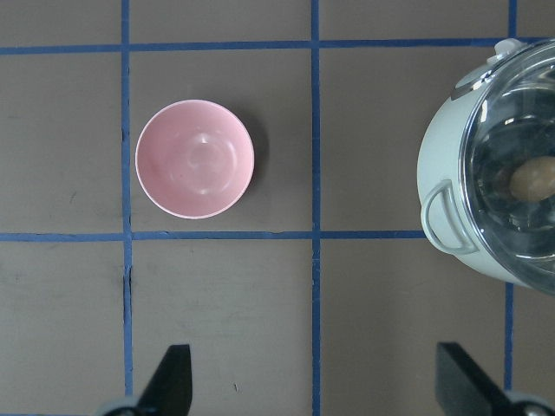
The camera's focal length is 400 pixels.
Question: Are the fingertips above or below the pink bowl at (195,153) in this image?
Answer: below

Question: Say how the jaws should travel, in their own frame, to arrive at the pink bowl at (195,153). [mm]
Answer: left 118 millimeters; up 90 millimeters; forward 351 millimeters

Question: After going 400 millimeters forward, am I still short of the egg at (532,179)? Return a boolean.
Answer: false

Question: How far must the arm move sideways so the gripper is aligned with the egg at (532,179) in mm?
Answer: right 266 millimeters

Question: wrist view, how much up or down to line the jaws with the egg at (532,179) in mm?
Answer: up 60 millimeters

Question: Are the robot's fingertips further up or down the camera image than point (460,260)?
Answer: down

